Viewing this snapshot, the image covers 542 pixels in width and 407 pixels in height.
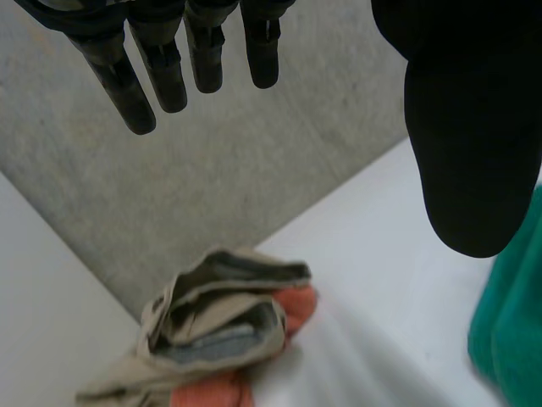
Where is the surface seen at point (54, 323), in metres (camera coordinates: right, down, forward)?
(-0.352, 0.190, 0.534)

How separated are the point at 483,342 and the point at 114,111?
703 mm

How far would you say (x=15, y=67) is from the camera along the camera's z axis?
0.63 metres

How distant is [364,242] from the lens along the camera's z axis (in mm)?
465

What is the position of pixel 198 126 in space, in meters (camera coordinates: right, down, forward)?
(-0.155, -0.168, 0.701)

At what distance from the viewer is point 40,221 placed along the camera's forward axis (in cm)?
66.2

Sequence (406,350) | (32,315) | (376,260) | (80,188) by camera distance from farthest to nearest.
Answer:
1. (80,188)
2. (32,315)
3. (376,260)
4. (406,350)

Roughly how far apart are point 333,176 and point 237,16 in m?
0.39

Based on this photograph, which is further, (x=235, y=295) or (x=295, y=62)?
(x=295, y=62)

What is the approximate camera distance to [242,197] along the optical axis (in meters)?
0.74

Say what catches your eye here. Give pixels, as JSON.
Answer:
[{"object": "green cloth", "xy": [511, 330]}]

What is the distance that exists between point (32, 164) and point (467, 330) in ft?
2.55

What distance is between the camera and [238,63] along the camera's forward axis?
692mm

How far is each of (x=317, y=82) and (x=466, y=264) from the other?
0.53 m

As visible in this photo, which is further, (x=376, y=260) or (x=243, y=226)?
(x=243, y=226)

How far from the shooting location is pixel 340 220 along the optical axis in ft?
1.92

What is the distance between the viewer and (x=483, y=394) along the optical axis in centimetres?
21.0

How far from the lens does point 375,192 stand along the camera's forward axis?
0.60 m
